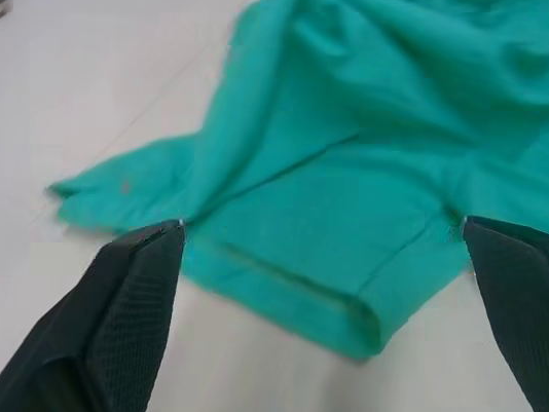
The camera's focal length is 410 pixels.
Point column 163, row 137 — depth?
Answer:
Somewhere near 281 millimetres.
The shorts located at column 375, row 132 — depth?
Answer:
Somewhere near 228 millimetres.
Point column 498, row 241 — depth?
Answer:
Somewhere near 84 millimetres.
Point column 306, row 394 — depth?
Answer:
Somewhere near 164 millimetres.
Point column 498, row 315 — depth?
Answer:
Somewhere near 84 millimetres.
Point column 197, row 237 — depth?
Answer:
Somewhere near 209 millimetres.
